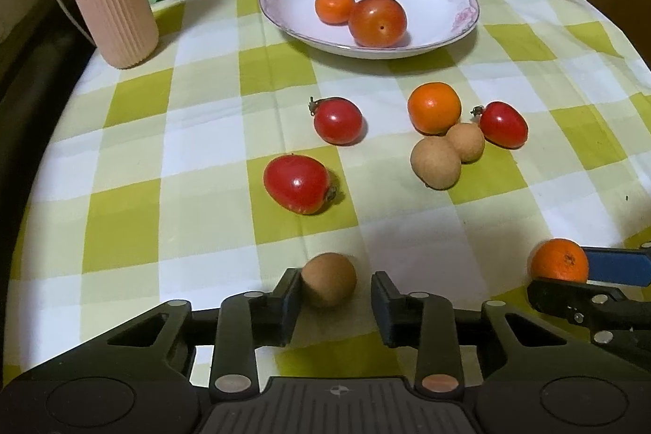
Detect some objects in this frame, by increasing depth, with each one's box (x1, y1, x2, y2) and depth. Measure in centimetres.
- brown round fruit: [301, 253, 357, 308], 14.8 cm
- red tomato: [263, 155, 336, 215], 17.3 cm
- brown round fruit: [411, 136, 461, 190], 18.6 cm
- brown round fruit: [445, 123, 486, 163], 19.5 cm
- red tomato: [309, 97, 363, 145], 20.1 cm
- red tomato: [472, 101, 528, 149], 20.3 cm

